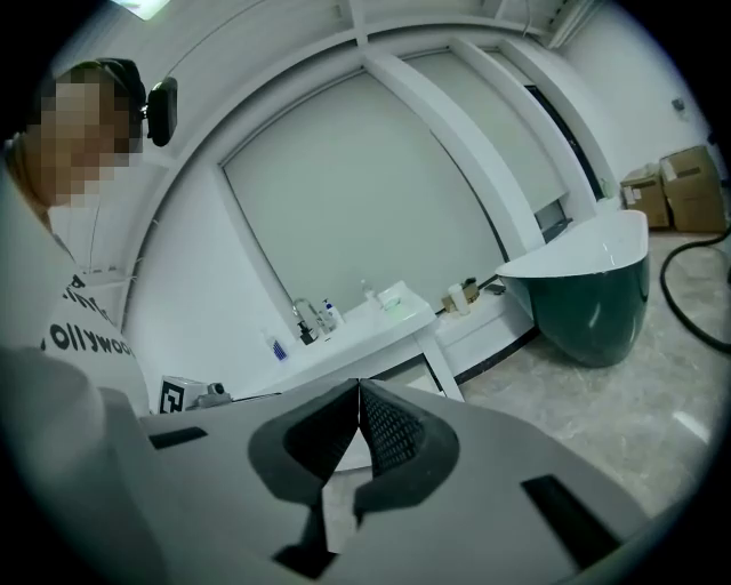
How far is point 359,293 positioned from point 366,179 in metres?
0.78

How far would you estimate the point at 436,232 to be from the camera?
106.9 centimetres

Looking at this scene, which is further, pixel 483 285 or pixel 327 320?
pixel 483 285

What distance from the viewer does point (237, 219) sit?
1.09 meters

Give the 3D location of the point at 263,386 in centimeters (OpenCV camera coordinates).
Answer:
(-40.7, 38.5, 61.3)

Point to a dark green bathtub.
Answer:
(587, 290)

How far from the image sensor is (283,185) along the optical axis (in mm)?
1109

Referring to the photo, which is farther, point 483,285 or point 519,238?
point 483,285

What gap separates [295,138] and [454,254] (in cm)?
149.0

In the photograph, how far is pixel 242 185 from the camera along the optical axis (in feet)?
3.74

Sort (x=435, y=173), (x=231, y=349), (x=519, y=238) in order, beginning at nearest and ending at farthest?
(x=519, y=238), (x=435, y=173), (x=231, y=349)

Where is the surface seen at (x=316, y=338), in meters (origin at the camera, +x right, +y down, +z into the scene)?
(-0.261, 0.263, 0.983)

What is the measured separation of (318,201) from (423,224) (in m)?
0.74

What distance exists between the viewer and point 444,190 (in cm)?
101.6

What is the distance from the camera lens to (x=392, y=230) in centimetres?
109.2

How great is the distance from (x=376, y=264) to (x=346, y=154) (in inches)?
32.45

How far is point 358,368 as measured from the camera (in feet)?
1.82

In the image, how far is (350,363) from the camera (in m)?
0.55
